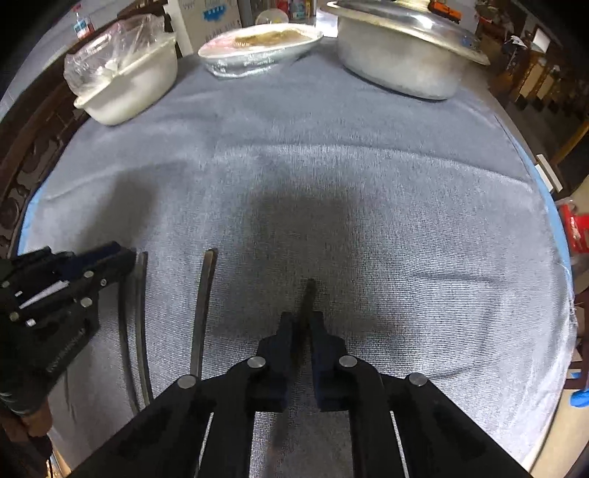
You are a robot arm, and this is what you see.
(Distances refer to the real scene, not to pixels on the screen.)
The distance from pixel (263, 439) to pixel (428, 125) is 31cm.
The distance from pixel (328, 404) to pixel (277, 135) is 19cm.
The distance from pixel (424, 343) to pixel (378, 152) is 15cm.
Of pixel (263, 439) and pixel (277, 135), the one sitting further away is pixel (277, 135).
